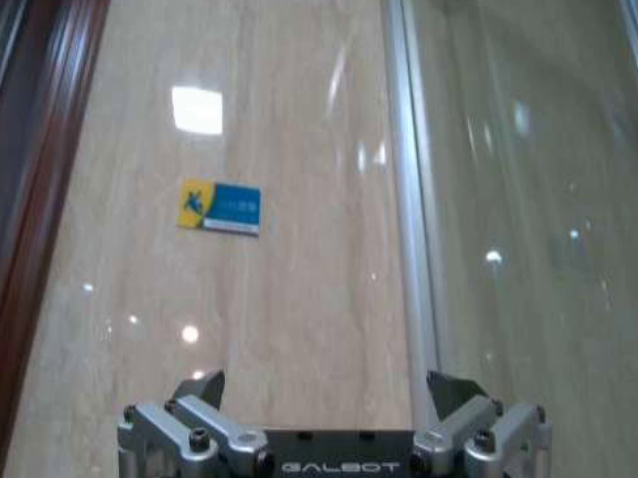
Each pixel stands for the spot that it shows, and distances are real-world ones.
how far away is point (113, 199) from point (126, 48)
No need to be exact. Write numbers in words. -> two hundred nineteen millimetres
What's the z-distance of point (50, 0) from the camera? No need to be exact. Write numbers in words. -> eight hundred eight millimetres
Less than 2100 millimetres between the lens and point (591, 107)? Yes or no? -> yes
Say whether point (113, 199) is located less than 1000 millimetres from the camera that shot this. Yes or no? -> yes
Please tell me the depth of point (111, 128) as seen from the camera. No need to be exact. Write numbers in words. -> six hundred twenty millimetres
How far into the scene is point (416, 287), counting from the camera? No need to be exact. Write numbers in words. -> six hundred one millimetres
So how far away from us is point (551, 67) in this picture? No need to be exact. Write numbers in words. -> eight hundred sixty-eight millimetres
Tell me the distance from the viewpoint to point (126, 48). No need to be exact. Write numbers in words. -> six hundred eighty millimetres
